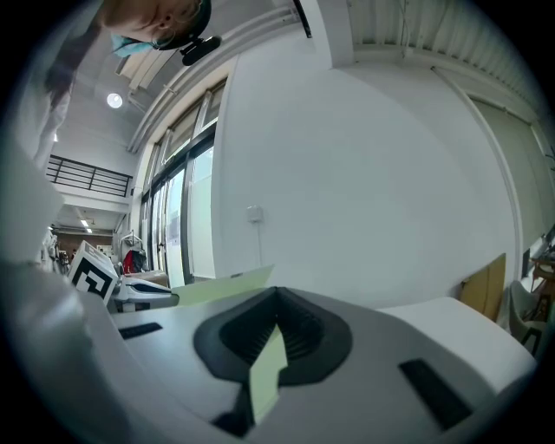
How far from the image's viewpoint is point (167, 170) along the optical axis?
1.939 meters

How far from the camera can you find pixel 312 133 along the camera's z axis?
672 millimetres

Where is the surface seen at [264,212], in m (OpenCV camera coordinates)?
(-0.082, -0.058, 0.742)

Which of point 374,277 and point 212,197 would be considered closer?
point 374,277

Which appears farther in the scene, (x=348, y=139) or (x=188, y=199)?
(x=188, y=199)

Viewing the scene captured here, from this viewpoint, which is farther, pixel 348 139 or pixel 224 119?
pixel 224 119

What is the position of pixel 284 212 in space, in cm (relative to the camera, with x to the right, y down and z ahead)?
(2.5, -5.4, 69.5)

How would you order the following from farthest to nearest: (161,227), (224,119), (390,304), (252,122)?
(161,227) → (224,119) → (252,122) → (390,304)

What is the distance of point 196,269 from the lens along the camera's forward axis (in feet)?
4.695

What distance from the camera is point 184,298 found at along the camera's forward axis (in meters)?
0.201

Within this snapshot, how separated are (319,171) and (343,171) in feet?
0.406

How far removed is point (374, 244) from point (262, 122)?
3.483 ft

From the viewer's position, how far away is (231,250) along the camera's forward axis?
807 millimetres

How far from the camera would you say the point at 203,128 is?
1.845 metres

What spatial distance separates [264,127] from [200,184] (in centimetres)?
122.3

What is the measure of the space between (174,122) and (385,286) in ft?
17.306

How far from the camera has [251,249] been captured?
0.752 meters

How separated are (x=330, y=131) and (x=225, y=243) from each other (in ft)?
3.120

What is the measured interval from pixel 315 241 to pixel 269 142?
2.252 ft

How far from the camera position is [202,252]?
1400 millimetres

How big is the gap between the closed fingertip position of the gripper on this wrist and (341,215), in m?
0.566

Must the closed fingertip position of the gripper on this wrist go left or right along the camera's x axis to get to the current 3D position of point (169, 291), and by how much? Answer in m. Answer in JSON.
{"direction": "left", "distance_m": 0.213}

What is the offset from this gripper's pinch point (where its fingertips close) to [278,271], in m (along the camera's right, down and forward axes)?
(0.004, 0.208, 0.565)

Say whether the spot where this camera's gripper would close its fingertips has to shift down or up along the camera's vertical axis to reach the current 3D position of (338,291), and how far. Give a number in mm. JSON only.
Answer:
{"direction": "down", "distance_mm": 270}

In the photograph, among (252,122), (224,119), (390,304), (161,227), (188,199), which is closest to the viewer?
(390,304)

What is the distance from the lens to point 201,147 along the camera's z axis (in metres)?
1.658

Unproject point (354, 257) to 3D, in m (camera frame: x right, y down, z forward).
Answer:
(0.340, 0.159, 0.535)
